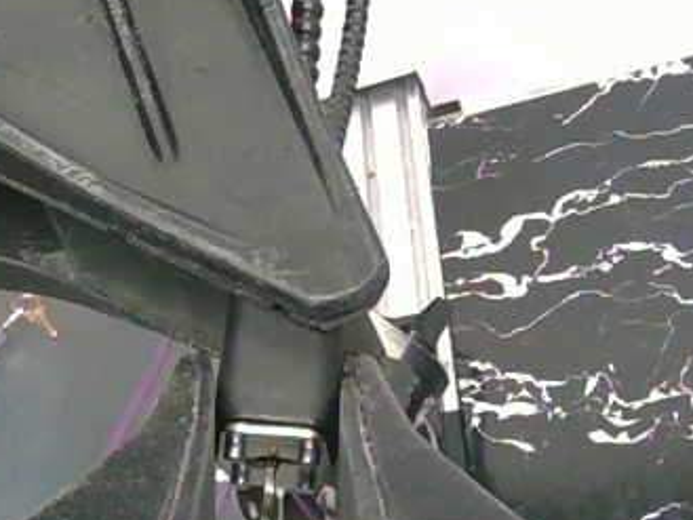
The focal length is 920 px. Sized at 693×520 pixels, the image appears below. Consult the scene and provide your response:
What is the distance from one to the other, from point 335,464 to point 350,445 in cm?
2.7

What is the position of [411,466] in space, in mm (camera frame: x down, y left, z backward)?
(21, -7, -96)

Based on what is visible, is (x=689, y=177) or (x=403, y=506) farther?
(x=689, y=177)

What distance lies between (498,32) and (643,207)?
18.3 cm

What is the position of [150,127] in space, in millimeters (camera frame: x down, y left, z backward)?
(-20, 29, -135)

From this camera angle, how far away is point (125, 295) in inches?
6.50

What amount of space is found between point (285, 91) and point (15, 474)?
58.4cm

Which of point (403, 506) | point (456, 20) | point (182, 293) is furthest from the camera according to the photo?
point (456, 20)

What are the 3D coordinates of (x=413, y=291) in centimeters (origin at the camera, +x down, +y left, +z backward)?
(2.1, -4.5, -62.7)

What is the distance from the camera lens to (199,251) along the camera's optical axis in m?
0.128

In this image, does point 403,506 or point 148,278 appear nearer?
point 403,506

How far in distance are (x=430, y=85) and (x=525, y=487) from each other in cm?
34.1

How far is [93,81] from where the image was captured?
13.9cm

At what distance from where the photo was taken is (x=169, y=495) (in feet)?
0.284

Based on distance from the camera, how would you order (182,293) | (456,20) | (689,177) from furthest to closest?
(456,20), (689,177), (182,293)

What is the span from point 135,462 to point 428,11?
629 mm

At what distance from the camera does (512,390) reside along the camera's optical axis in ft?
1.853

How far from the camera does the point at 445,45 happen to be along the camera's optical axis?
2.329ft

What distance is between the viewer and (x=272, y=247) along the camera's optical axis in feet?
0.422

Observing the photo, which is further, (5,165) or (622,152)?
(622,152)

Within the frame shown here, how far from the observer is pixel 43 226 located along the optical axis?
173 millimetres

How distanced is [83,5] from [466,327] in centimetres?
47.7

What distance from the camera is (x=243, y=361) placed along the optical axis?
0.133 m
